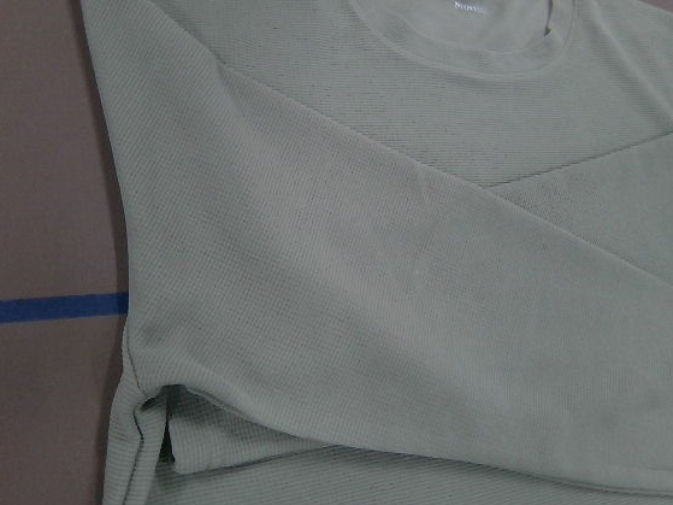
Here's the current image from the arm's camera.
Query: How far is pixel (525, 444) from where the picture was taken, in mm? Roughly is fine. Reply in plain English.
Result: Pixel (525, 444) lies at roughly 307 millimeters from the camera.
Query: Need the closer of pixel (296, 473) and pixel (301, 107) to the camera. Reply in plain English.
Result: Of pixel (296, 473) and pixel (301, 107), the one in front from the camera's view is pixel (296, 473).
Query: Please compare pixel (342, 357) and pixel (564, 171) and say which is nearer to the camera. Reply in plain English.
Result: Between pixel (342, 357) and pixel (564, 171), the one closer to the camera is pixel (342, 357).
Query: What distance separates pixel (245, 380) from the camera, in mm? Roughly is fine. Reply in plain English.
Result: From the viewpoint of this photo, pixel (245, 380) is 269 millimeters away.
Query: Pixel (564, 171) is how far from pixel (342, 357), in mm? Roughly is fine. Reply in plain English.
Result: distance from pixel (342, 357) to pixel (564, 171) is roughly 204 millimeters
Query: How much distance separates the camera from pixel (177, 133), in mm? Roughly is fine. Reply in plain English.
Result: Looking through the camera, pixel (177, 133) is about 294 millimeters away.
